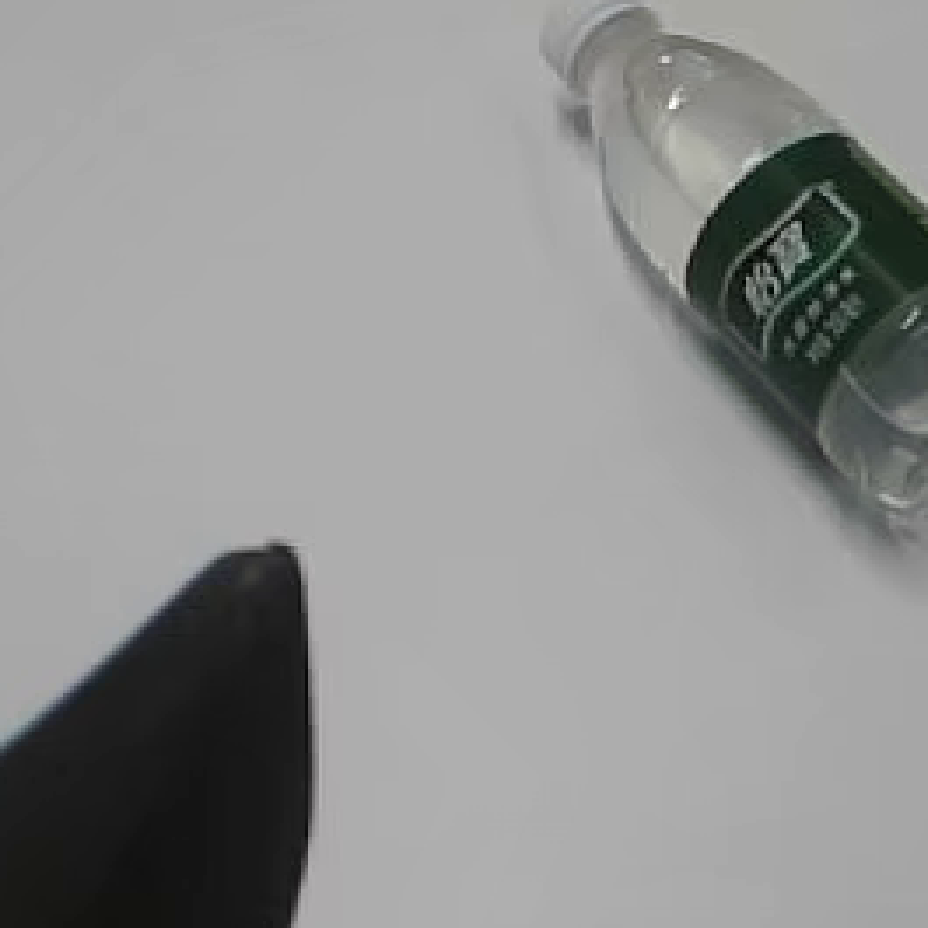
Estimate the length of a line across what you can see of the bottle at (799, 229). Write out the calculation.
Actual size ≈ 5.7 cm
Edge pixels: (706, 323), (871, 157)
Size in pixels = √((871 - 706)² + (323 - 157)²) = 234 px
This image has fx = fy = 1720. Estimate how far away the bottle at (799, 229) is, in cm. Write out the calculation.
Distance from the camera = focal length × actual size / size in pixels = 1720 × 5.7 / 234 = 41.9 cm
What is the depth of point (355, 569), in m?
0.398
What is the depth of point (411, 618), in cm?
39.0
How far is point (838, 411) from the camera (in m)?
0.388
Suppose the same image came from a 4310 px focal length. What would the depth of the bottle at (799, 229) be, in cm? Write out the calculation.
Distance from the camera = focal length × actual size / size in pixels = 4310 × 5.7 / 234 = 105.0 cm
